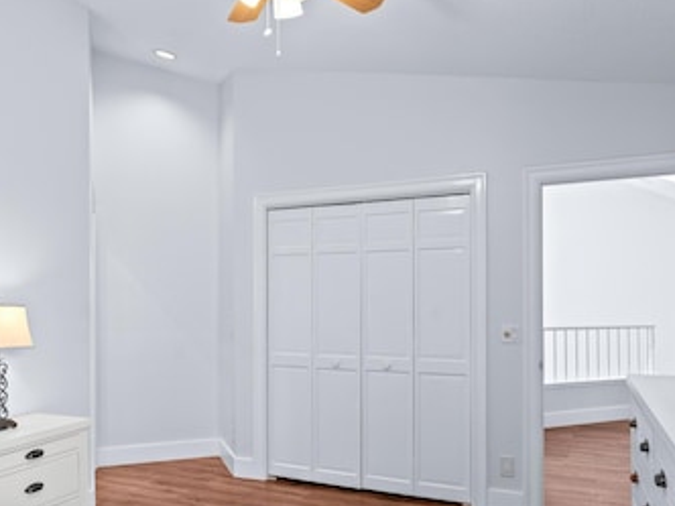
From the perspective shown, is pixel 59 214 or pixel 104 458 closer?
pixel 59 214

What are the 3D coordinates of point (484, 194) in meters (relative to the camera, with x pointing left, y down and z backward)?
(-0.88, -0.34, -3.72)

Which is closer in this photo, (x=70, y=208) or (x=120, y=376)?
(x=70, y=208)

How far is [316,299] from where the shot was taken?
420 centimetres

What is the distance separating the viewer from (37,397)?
3.23 metres

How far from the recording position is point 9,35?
126 inches

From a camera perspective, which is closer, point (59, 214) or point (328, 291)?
point (59, 214)

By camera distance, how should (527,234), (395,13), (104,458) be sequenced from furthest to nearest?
1. (104,458)
2. (527,234)
3. (395,13)

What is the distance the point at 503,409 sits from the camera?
3.61 m

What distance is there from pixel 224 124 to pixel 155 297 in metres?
1.40

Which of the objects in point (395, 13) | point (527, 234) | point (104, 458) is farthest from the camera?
point (104, 458)

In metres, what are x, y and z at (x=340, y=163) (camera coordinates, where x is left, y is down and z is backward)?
(-0.02, -0.58, -4.13)

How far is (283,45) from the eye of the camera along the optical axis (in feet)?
12.3

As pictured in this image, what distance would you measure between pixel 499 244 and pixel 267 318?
1674 mm

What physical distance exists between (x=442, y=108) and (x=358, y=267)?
3.69 ft

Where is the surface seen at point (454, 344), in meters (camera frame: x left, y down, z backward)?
(-0.72, 0.57, -3.79)

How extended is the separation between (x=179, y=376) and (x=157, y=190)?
4.70 feet

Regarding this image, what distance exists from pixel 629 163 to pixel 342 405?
227 cm

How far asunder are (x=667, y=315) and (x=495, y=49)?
532cm

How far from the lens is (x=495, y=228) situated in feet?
12.1

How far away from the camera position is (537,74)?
355cm

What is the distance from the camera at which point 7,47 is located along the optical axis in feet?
10.5

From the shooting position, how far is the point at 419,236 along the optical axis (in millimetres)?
3927
